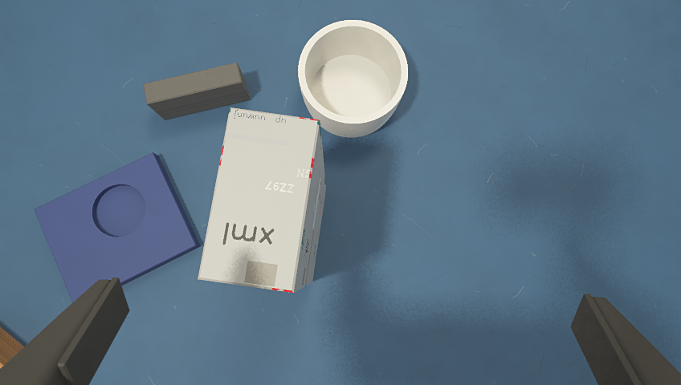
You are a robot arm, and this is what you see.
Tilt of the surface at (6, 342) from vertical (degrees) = 0 degrees
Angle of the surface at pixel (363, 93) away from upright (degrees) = 90 degrees
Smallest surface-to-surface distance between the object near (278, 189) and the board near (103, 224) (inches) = 2 inches
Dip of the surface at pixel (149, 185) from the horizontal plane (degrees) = 0 degrees
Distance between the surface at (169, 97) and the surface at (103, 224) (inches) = 4 inches
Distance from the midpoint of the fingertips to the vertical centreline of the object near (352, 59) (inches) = 5 inches
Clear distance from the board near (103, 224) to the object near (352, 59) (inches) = 4 inches
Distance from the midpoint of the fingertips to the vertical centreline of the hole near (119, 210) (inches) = 6 inches
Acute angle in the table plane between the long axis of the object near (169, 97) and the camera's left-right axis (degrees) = 14 degrees
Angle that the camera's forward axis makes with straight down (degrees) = 9 degrees
